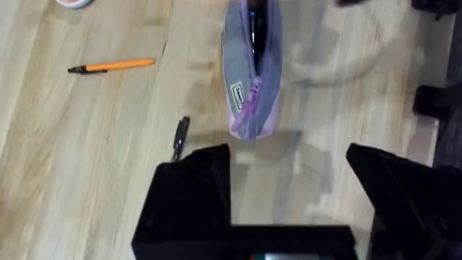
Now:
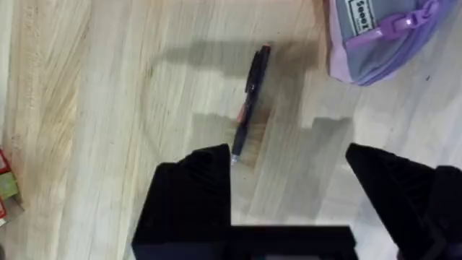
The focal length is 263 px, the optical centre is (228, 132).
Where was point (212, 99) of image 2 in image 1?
[150, 155]
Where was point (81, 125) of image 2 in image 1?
[53, 178]
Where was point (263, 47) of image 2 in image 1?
[184, 117]
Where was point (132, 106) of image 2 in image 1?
[92, 162]
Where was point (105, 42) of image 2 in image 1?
[77, 118]
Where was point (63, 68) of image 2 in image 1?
[46, 137]
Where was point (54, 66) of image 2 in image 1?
[39, 135]
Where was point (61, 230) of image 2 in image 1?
out of view
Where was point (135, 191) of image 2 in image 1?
[89, 230]
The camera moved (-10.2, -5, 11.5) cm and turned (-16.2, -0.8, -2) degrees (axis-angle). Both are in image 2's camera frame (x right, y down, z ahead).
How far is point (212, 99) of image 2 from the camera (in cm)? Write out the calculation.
Match in image 1: (150, 155)
Lens distortion: small
With the camera's turn undone = (150, 155) rotated by (16.2, 0.8, 2) degrees = (153, 77)
Shift in x = 153 - 212 = -59 px
Pixels from centre = 153 - 228 = -75 px
Depth = (focal length * move right - pixels from centre * move ahead) / shift = (263 * (-10.2) - (-75) * 11.5) / (-59) = (-2682.6 - (-862.5)) / (-59) = -1820.1 / (-59) = 30.8 cm
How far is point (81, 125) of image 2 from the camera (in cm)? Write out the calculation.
Match in image 1: (53, 178)
Lens distortion: small
With the camera's turn undone = (53, 178) rotated by (16.2, 0.8, 2) degrees = (59, 97)
Shift in y = 97 - 125 = -28 px
Pixels from centre = 97 - 132 = -35 px
Depth = (focal length * move down - pixels from centre * move ahead) / shift = (263 * (-5) - (-35) * 11.5) / (-28) = (-1315 - (-402.5)) / (-28) = -912.5 / (-28) = 32.6 cm
